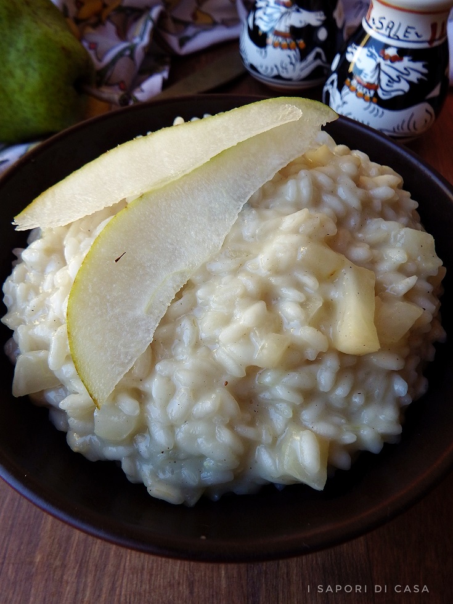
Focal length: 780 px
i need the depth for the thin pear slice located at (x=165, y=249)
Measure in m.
0.200 m
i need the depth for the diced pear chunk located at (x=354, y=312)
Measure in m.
0.191 m
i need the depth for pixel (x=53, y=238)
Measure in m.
0.226 m
